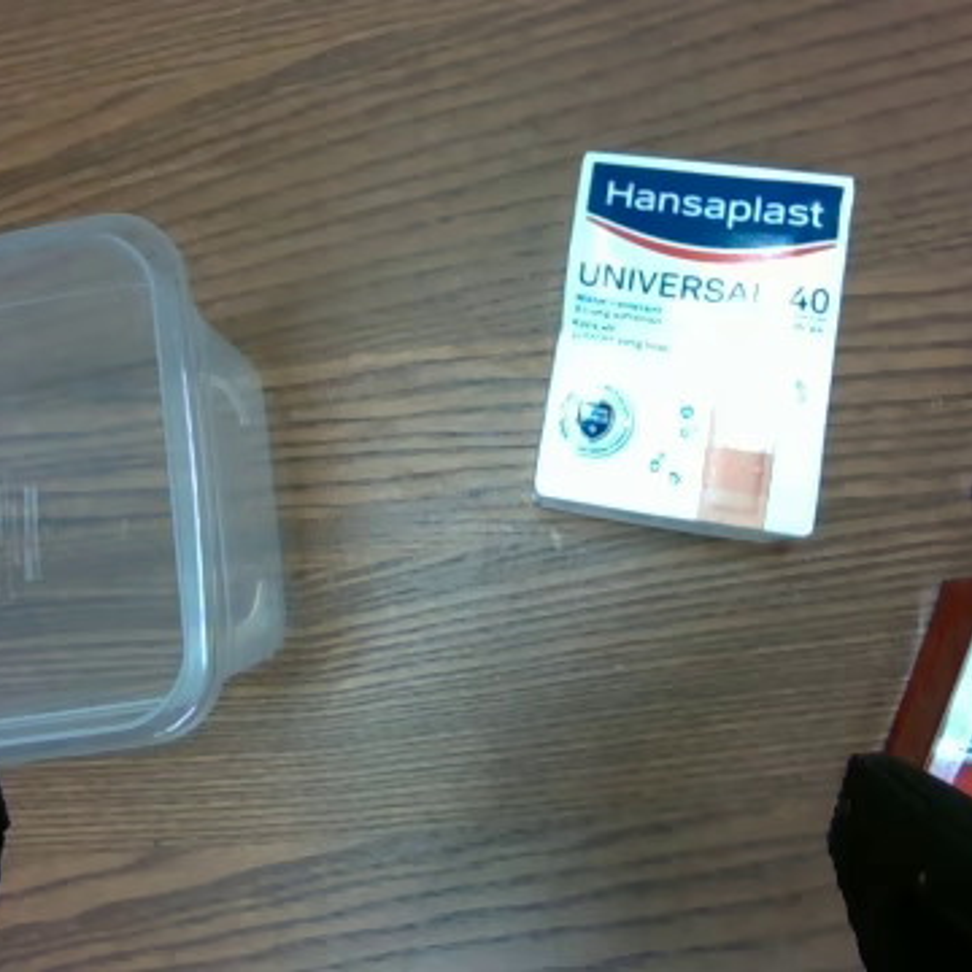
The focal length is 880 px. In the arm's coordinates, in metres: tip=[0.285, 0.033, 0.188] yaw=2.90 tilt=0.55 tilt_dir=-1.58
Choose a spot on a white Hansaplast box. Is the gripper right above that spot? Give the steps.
White Hansaplast box: pixel (692, 368)
Where the gripper would land: (490, 649)
Gap right in the picture ≈ 0.061 m
Gap up in the picture ≈ 0.085 m
Picture right, in the arm's axes = (cos(yaw), sin(yaw)) = (cos(2.90), sin(2.90)) = (-0.971, 0.239)
Picture up, in the arm's axes = (-sin(yaw), cos(yaw)) = (-0.239, -0.971)
Move = gap right × picture right + gap up × picture up = 0.061 × (-0.971, 0.239) + 0.085 × (-0.239, -0.971) = (-0.080, -0.068) m
New position = tip + move = (0.285, 0.033) + (-0.080, -0.068) = (0.205, -0.035) m
Length of the move = √((-0.080)² + (-0.068)²) = 0.105 m
Lined up (within 0.02 m)? 0.105 ≥ 0.02, so no
